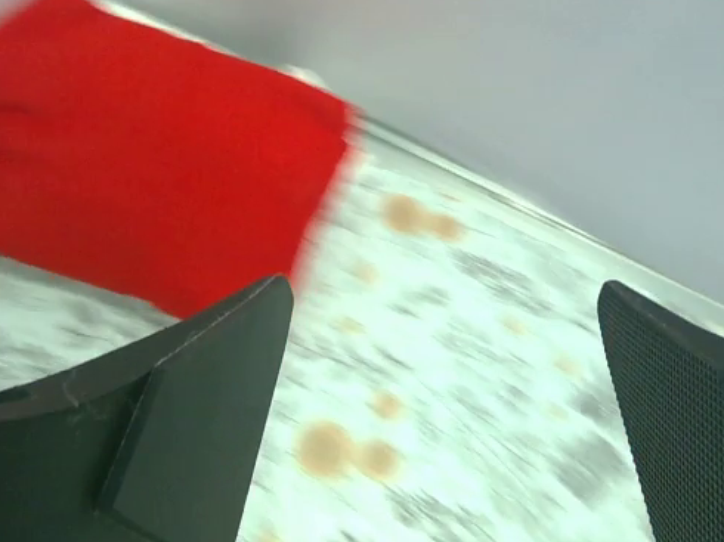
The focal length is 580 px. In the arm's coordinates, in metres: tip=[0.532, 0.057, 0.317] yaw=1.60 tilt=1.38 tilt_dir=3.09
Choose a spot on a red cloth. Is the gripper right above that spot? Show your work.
Red cloth: pixel (158, 169)
Where the gripper would land: (282, 437)
Error right in the picture: about -0.111 m
Error up in the picture: about 0.153 m
Picture right, in the arm's axes = (cos(yaw), sin(yaw)) = (cos(1.60), sin(1.60)) = (-0.029, 1.000)
Picture up, in the arm's axes = (-sin(yaw), cos(yaw)) = (-1.000, -0.029)
Move = error right * picture right + error up * picture up = -0.111 * (-0.029, 1.000) + 0.153 * (-1.000, -0.029) = (-0.150, -0.115) m
New position = tip + move = (0.532, 0.057) + (-0.150, -0.115) = (0.382, -0.058) m
Length of the move = sqrt((-0.150)^2 + (-0.115)^2) = 0.189 m
Lined up (within 0.02 m)? 0.189 >= 0.02, so no
